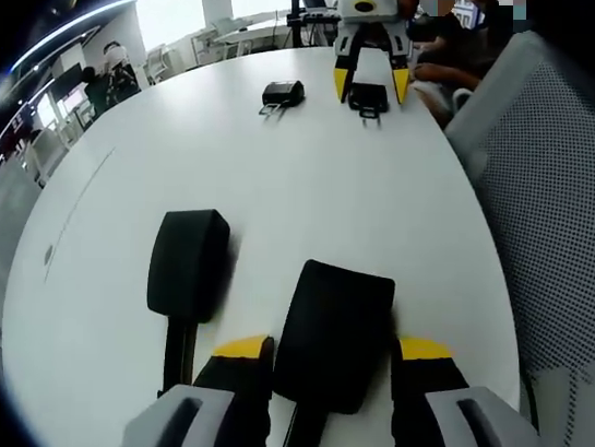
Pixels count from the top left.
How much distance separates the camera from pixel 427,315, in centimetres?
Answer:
Roughly 11.9cm from the viewpoint.
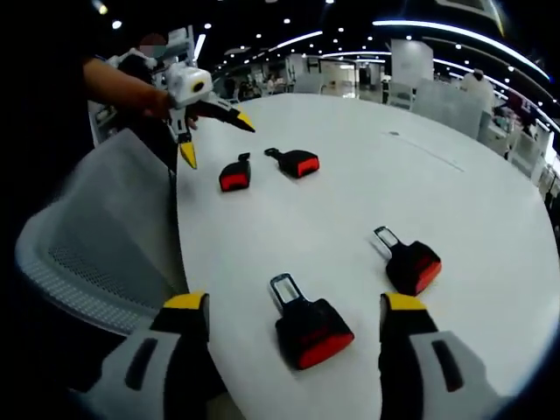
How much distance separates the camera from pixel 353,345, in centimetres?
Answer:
Roughly 11.8cm from the viewpoint.
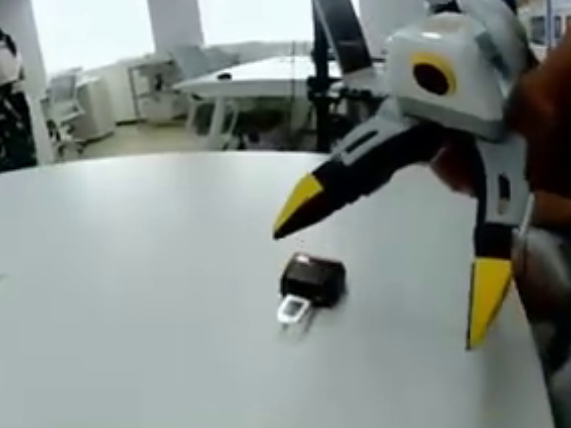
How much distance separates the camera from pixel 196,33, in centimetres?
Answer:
Roughly 452.5cm from the viewpoint.
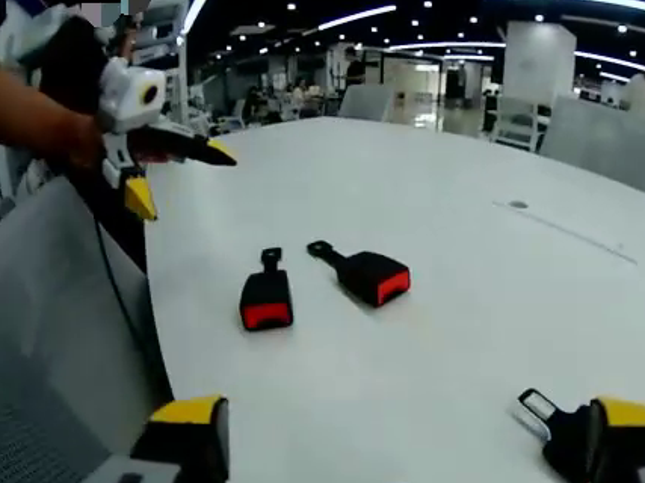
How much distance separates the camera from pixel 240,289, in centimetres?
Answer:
Roughly 36.8cm from the viewpoint.
